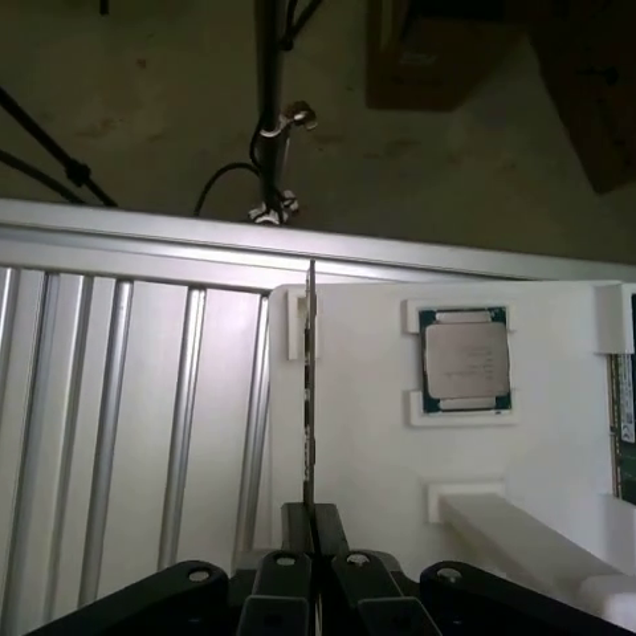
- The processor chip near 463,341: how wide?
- It's about 4.3 centimetres across.
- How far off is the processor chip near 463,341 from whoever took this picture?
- 26.4 centimetres, roughly.
